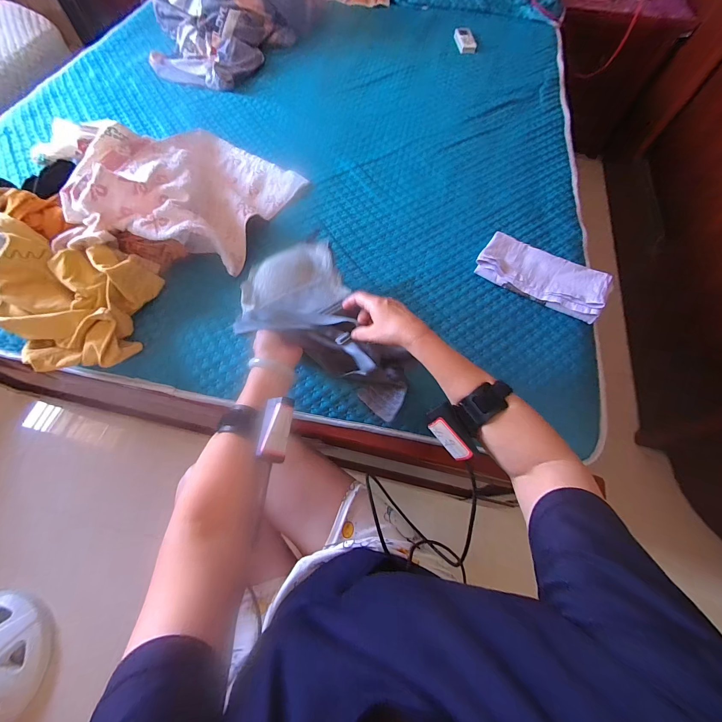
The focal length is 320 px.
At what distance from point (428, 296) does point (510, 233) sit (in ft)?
0.849

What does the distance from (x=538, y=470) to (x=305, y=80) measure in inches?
46.29

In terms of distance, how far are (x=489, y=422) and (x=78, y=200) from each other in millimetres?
712

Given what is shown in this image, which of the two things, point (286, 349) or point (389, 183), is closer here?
point (286, 349)

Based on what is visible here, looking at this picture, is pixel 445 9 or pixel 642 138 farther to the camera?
pixel 642 138

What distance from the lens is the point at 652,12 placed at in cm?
125.2

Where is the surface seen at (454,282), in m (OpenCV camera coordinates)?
(0.179, -0.149, 0.607)

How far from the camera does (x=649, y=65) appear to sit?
1.306m

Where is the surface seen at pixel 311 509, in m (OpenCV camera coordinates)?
(-0.084, 0.251, 0.540)

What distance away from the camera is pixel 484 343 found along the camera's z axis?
21.84 inches

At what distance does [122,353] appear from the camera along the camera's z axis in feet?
1.689

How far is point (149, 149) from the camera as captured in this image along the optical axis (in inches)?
24.63

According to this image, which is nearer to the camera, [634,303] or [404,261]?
[404,261]

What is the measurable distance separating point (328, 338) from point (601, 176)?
69.50 inches

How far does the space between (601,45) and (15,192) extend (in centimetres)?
184.4

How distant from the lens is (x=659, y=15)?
1.234 meters

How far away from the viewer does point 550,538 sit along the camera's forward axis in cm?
26.7

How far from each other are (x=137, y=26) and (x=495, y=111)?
3.932ft

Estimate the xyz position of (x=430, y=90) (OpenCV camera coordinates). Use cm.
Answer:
(20.3, -79.5, 93.4)

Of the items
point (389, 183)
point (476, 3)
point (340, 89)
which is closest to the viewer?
point (389, 183)

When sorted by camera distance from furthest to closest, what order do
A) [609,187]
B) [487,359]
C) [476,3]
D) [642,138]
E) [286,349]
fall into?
[609,187], [642,138], [476,3], [487,359], [286,349]

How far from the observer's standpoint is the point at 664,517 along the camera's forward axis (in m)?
0.995

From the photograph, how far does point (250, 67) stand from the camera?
92.7 cm
